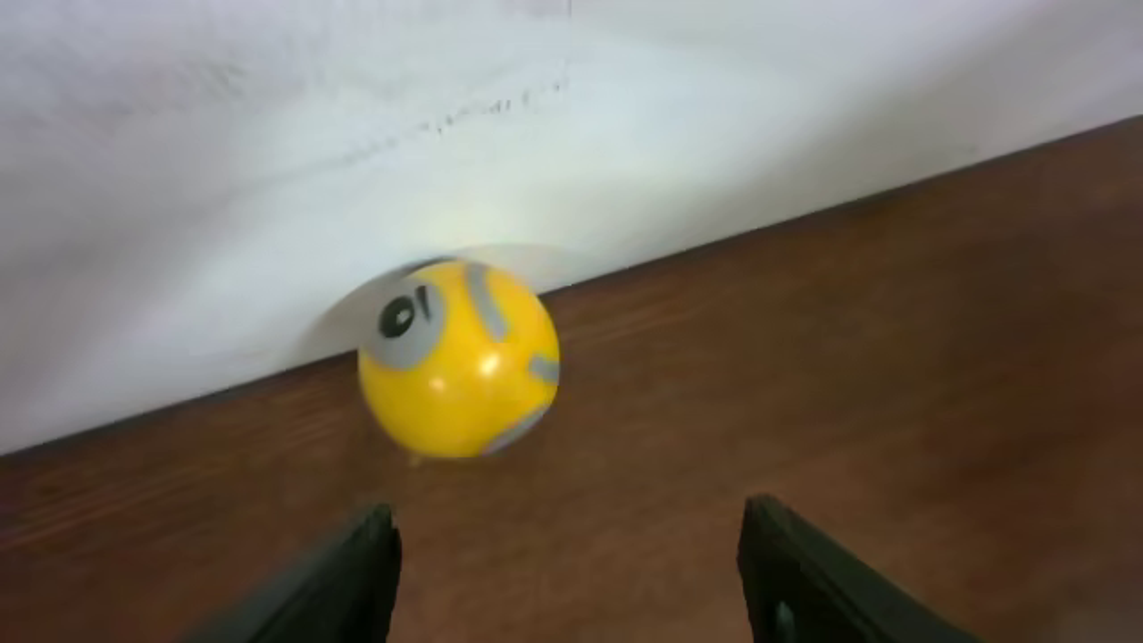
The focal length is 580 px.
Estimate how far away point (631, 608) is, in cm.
17.6
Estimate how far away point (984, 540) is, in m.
0.18
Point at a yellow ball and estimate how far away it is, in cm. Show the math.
Pixel: (458, 356)
Endpoints: (359, 359), (558, 359)
Apparent size = 558 − 359 = 199 px
True size ≈ 5.6 cm
Distance from the camera = focal length × true size / apparent size = 580 × 5.6 / 199 = 16.3 cm
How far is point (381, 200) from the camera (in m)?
0.16
